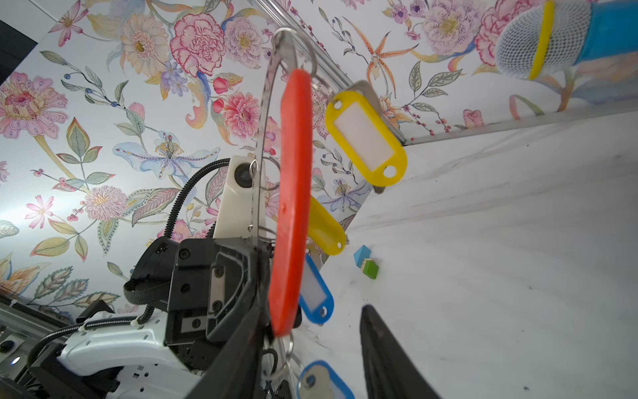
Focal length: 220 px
Let me know whether point (394,279) is farther from the camera than 400 millimetres.
=> Yes.
Let me know whether point (521,287) is farther from the camera than 200 millimetres.
=> Yes.
Let me know whether point (319,168) is farther from the camera than 1200 millimetres.
=> No.
Let me know whether point (204,330) is farther from the camera than 90 millimetres.
=> Yes.
Let me know whether point (535,205) is farther from the camera than 800 millimetres.
=> No.
Let me know whether point (463,314) is farther from the camera than 100 millimetres.
=> Yes.
